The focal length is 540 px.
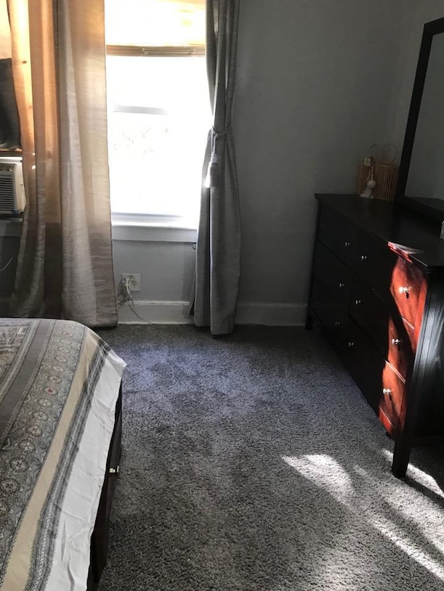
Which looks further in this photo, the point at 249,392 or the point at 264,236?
the point at 264,236

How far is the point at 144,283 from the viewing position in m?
3.21

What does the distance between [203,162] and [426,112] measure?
1.14 m

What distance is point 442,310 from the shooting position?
1841mm

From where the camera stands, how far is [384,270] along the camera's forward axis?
2152mm

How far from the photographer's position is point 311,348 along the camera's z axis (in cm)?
305

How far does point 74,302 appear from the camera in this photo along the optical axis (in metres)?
3.02

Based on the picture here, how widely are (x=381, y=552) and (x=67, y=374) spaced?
44.7 inches

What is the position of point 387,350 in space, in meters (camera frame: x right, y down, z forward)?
(0.65, 0.22, 2.12)

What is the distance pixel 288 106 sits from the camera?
116 inches

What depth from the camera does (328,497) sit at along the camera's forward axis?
6.36ft

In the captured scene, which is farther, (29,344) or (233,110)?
(233,110)

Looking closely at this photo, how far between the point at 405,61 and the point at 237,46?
0.91m

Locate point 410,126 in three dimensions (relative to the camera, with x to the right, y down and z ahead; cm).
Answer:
(97, -87, 278)

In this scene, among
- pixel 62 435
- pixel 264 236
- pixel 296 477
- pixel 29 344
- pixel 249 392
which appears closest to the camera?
pixel 62 435

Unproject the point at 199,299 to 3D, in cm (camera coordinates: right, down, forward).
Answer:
(-13, 2, 309)

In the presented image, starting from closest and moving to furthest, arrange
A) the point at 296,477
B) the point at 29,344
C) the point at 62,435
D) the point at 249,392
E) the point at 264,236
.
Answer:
1. the point at 62,435
2. the point at 29,344
3. the point at 296,477
4. the point at 249,392
5. the point at 264,236

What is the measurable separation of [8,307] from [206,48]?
1776mm

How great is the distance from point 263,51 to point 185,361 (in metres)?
1.69

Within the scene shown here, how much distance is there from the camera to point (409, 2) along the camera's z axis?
2.83m

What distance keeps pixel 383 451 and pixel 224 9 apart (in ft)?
7.12

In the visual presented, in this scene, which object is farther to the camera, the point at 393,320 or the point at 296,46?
the point at 296,46

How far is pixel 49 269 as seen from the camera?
3.01 m
